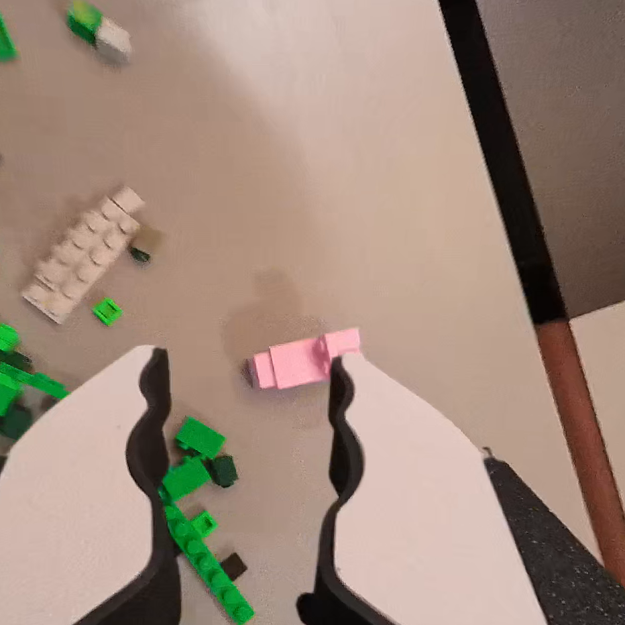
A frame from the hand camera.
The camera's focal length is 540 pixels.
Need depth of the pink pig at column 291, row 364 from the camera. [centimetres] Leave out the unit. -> 20
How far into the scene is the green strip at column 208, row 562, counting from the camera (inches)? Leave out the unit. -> 7
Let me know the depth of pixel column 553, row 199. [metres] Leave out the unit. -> 0.28
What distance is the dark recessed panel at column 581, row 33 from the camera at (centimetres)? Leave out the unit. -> 30
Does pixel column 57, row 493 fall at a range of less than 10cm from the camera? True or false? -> true
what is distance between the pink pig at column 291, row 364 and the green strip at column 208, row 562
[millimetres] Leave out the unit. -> 80
